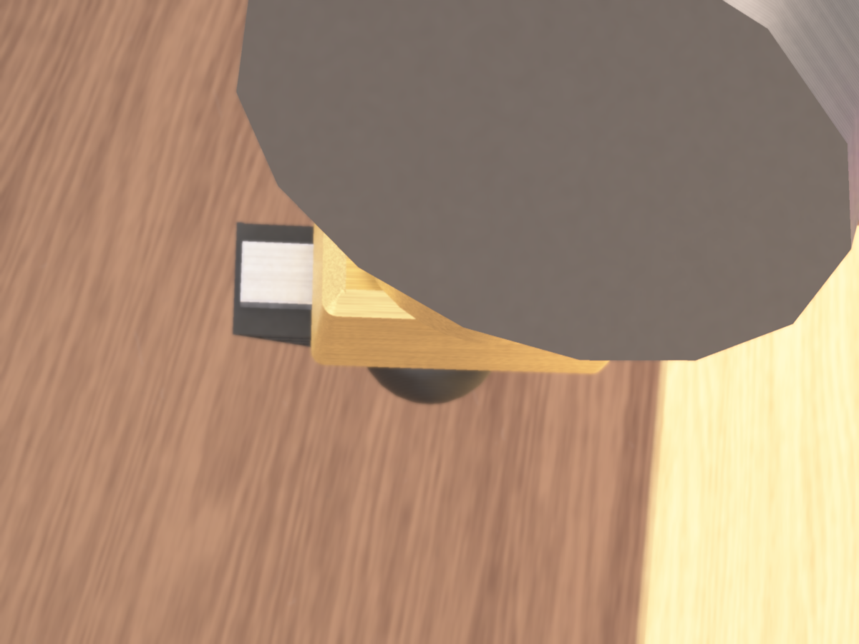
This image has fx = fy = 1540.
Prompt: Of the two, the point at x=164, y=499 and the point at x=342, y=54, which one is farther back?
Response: Probably the point at x=164, y=499.

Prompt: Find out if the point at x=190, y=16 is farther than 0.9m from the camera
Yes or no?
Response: Yes

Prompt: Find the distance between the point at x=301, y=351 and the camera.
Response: Approximately 1.52m.

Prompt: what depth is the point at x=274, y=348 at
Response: 1.52m from the camera.

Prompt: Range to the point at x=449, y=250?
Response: 0.21m.

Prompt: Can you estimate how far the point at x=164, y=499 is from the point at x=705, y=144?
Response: About 1.29m, straight-line.

